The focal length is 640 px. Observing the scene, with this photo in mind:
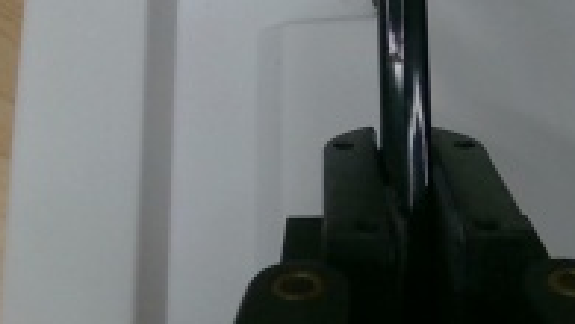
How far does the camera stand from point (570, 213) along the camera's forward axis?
0.492 feet

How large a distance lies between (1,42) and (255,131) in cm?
8.6

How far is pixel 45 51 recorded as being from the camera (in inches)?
6.68

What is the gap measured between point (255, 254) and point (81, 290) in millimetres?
41

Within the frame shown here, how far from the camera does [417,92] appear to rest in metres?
0.09

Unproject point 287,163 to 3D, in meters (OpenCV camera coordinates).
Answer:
(0.000, 0.000, 0.152)

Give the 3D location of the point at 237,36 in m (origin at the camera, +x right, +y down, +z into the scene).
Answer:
(-0.012, -0.032, 0.164)

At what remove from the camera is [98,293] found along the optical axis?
15.2cm

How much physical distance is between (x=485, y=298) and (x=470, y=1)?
104 mm

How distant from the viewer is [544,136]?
152 mm

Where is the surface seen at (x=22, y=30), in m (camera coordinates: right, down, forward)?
(-0.069, -0.034, 0.172)

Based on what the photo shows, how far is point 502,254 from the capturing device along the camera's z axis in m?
0.07

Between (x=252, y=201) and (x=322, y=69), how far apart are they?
0.119 ft

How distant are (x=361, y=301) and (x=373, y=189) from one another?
0.02m

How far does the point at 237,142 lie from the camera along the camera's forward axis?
0.16 meters

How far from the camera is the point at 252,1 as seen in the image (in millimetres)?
165

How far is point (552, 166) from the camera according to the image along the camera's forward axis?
151mm
